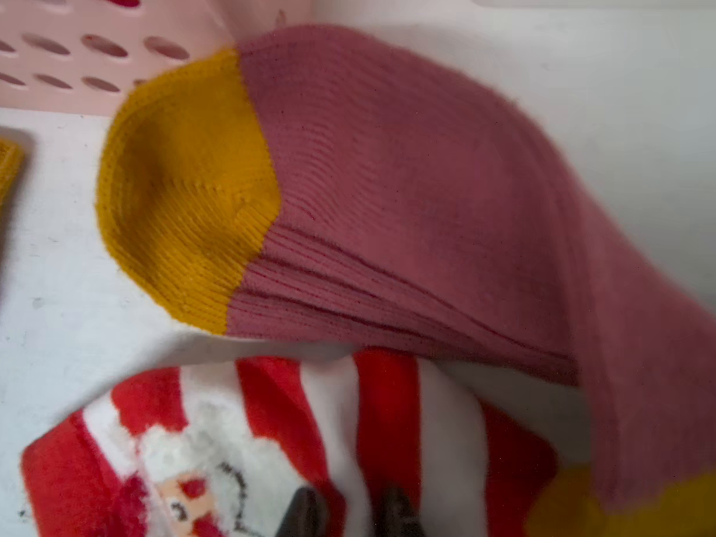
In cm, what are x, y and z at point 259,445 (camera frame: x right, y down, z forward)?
(-2.3, 3.8, 8.9)

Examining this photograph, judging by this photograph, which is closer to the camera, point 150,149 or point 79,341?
point 150,149

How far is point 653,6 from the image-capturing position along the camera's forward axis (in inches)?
4.24

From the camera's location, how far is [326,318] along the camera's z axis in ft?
0.33

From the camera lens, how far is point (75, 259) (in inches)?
4.74

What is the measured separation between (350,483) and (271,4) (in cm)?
9.9

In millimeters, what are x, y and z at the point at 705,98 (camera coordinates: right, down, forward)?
(89, -40, 105)

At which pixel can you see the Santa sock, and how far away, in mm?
(171,483), 91 mm

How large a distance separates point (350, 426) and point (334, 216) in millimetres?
46

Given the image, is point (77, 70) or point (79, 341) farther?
point (79, 341)

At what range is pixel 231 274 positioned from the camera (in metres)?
0.10

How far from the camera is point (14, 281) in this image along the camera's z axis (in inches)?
4.81

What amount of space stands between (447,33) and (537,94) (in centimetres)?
3.0

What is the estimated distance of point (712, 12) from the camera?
10.7 centimetres

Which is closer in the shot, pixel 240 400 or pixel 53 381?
pixel 240 400

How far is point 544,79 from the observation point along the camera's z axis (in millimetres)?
111

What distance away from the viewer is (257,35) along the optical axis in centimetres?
8.4
